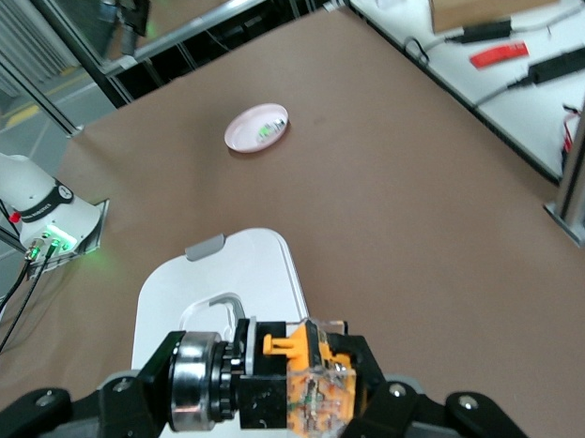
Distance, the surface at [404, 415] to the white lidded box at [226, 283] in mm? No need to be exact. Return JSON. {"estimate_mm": 413}
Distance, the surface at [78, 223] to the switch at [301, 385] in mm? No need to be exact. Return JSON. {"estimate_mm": 970}
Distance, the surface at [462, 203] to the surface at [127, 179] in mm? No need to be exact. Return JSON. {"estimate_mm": 903}
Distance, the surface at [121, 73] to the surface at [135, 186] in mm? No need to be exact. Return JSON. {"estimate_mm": 1353}
